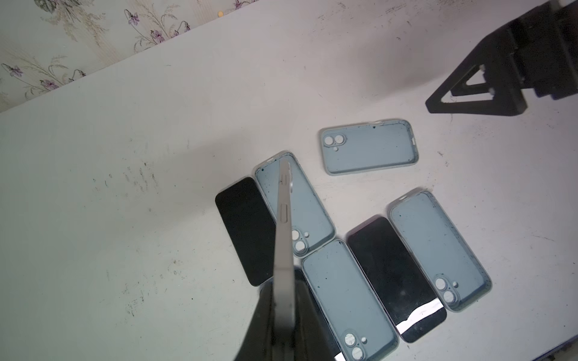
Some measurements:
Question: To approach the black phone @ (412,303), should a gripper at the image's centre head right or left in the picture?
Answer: right

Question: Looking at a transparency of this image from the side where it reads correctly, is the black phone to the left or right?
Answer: right

